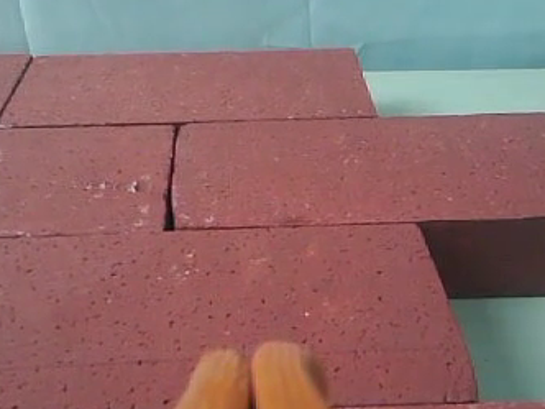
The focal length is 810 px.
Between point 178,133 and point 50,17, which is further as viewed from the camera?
point 50,17

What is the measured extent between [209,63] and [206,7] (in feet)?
0.36

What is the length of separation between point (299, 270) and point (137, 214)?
0.09 metres

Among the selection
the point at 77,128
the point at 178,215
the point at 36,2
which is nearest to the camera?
the point at 178,215

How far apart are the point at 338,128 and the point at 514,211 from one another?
122 millimetres

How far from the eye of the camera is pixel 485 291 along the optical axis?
0.44m

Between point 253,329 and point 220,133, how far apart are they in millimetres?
177

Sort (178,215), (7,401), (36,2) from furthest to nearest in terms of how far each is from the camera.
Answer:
(36,2)
(178,215)
(7,401)

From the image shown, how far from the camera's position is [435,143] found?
47.5 centimetres

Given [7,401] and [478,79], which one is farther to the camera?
[478,79]

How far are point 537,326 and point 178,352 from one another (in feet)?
0.66

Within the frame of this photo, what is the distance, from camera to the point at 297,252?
384 mm

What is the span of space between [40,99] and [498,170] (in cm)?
29.1

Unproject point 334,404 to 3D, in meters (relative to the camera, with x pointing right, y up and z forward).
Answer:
(0.023, -0.075, 0.304)

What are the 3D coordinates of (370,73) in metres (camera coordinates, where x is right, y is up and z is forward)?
(0.083, 0.112, 0.689)

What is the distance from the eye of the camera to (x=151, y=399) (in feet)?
1.00

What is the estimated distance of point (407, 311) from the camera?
1.143ft

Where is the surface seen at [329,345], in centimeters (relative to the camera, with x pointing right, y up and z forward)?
(2.3, -5.8, 33.1)

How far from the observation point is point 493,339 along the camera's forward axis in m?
0.41

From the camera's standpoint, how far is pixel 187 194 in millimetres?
428

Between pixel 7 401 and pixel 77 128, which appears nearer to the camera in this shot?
pixel 7 401

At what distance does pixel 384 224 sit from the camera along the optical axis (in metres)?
0.41

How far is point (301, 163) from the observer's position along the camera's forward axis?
0.46 meters
